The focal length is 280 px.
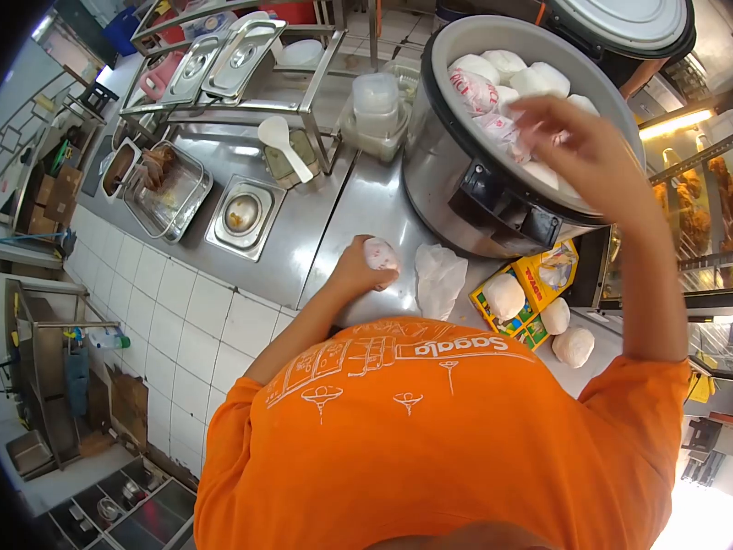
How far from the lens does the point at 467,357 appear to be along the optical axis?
20.1cm

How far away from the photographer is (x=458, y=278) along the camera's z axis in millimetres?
530

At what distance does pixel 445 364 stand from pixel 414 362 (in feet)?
0.079

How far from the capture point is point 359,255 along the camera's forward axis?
0.490 meters

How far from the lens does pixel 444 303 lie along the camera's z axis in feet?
1.733

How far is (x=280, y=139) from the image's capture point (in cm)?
51.1

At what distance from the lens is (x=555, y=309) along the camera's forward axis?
49.0 cm

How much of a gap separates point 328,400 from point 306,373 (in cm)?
3.3

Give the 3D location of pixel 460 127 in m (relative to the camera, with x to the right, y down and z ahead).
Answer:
(0.097, -0.157, 0.257)

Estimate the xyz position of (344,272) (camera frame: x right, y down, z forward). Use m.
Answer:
(-0.036, -0.003, 0.465)

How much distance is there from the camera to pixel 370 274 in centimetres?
48.0

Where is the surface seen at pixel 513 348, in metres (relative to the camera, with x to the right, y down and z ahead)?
(0.120, 0.061, 0.203)

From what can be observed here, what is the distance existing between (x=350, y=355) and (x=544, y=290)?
1.568 feet

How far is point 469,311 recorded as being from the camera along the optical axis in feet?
1.839

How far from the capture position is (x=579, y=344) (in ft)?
1.500
